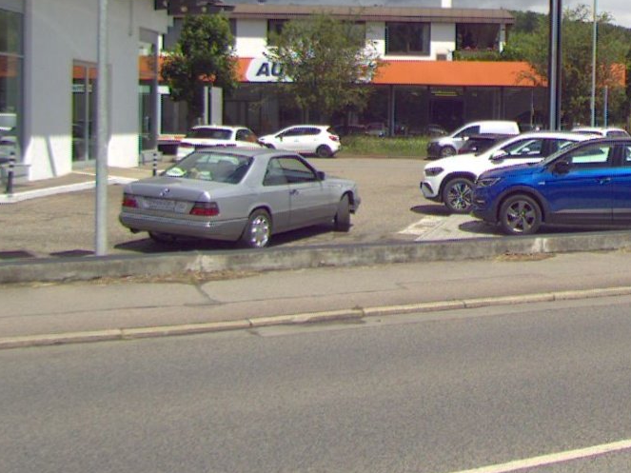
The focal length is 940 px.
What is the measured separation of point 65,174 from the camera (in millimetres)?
21826

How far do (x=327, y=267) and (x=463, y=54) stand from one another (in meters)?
39.9

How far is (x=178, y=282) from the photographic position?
9397 millimetres

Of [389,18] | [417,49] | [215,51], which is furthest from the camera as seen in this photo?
[389,18]

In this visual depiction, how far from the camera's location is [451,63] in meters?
48.4

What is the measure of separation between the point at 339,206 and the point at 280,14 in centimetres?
3125

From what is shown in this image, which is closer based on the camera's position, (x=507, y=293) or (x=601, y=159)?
(x=507, y=293)

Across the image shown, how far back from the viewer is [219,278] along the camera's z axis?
9511 millimetres

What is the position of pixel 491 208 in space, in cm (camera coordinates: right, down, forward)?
(298, -44, 1565)

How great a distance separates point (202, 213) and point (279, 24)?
33759 millimetres

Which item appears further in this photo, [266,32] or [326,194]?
[266,32]

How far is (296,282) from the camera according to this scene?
9311mm

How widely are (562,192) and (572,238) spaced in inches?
131

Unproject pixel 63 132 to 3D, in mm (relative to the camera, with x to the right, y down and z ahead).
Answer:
(-5934, -2465, 24136)

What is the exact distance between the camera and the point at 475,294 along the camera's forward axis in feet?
28.4

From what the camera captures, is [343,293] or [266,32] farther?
[266,32]

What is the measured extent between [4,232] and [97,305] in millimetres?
6408

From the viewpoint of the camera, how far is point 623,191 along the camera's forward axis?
1481cm

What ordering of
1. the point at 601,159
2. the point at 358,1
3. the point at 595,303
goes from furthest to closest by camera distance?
1. the point at 358,1
2. the point at 601,159
3. the point at 595,303

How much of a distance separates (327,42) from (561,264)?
116ft

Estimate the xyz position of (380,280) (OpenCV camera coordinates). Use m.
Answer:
(0.65, 0.41, 9.38)

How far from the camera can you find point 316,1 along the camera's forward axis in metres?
43.9

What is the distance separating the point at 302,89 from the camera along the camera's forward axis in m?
45.3
